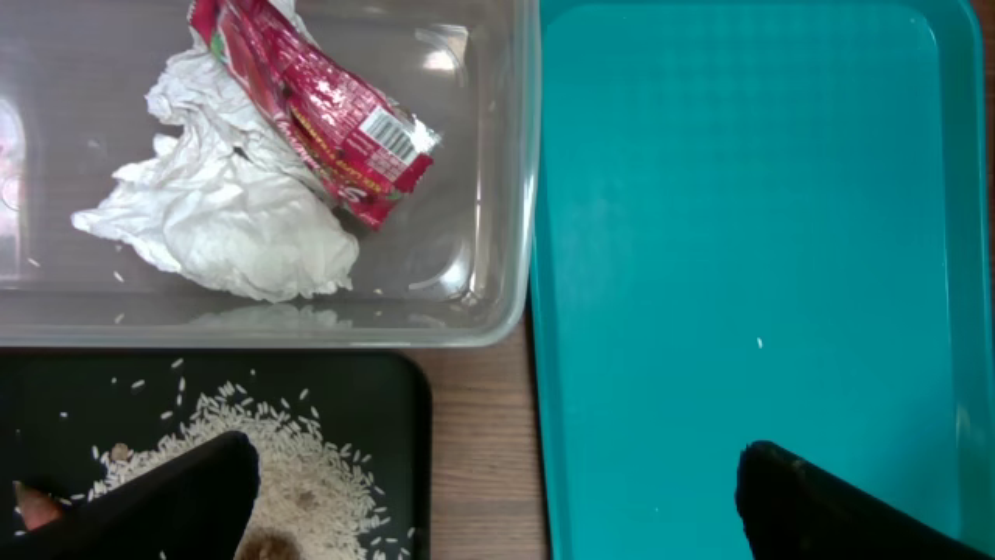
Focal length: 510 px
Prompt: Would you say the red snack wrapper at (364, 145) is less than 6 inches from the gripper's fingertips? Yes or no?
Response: No

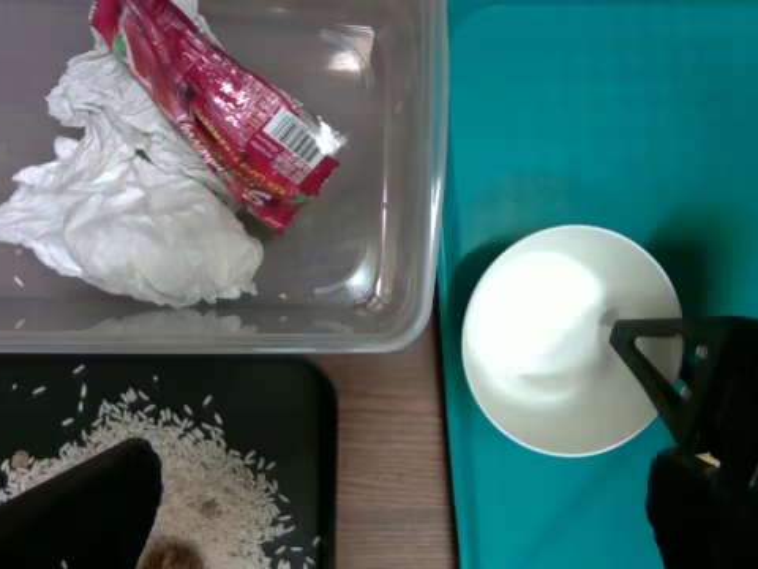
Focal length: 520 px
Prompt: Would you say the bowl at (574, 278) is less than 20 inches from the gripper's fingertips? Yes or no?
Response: Yes

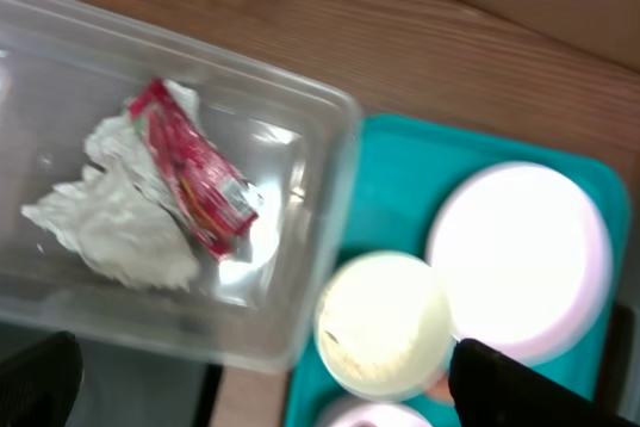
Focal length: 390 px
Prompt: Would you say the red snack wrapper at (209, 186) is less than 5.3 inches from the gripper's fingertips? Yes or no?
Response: No

